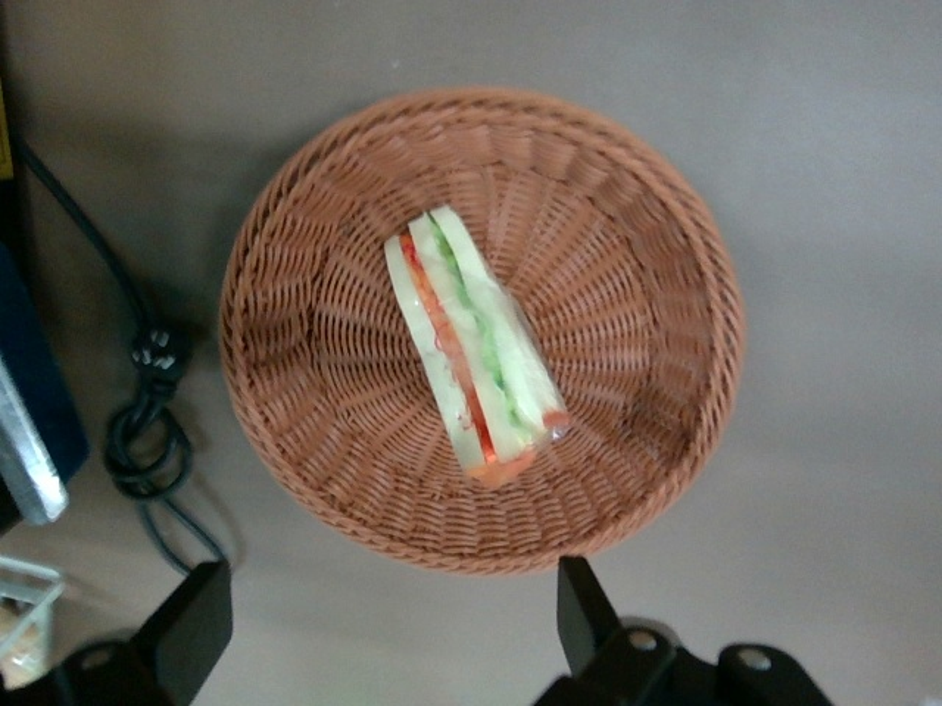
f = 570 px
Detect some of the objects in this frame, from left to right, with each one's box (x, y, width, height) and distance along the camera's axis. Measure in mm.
brown wicker basket: [221, 88, 522, 486], 337 mm
wrapped sandwich: [386, 207, 184, 281], 258 mm

